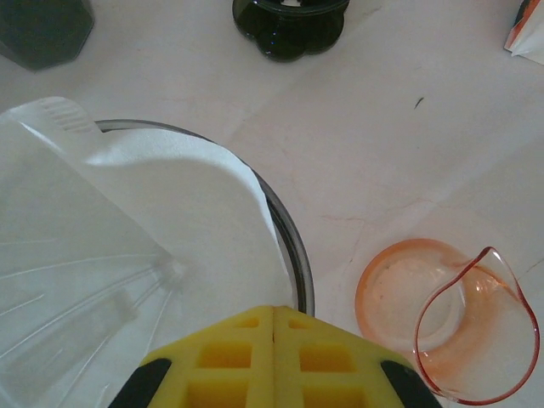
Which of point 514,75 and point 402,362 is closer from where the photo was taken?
point 402,362

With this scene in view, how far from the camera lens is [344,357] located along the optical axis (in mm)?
70

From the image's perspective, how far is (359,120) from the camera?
279 mm

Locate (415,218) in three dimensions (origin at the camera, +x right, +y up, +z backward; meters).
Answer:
(0.121, -0.012, -0.278)

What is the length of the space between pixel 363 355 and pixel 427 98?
270 mm

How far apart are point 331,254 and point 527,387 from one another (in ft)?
0.646

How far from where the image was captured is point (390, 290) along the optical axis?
0.277m

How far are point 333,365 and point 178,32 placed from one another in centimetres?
29.0

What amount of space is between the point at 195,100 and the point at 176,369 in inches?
9.93

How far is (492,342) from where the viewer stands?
27.7cm

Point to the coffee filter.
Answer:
(188,195)

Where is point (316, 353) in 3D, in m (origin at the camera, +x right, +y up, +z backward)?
(0.010, -0.032, -0.071)

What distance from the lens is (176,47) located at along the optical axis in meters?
0.280

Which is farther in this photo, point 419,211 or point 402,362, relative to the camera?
point 419,211

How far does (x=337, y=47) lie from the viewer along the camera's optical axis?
0.280m

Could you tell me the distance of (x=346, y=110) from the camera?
27.9cm

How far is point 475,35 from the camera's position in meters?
0.280
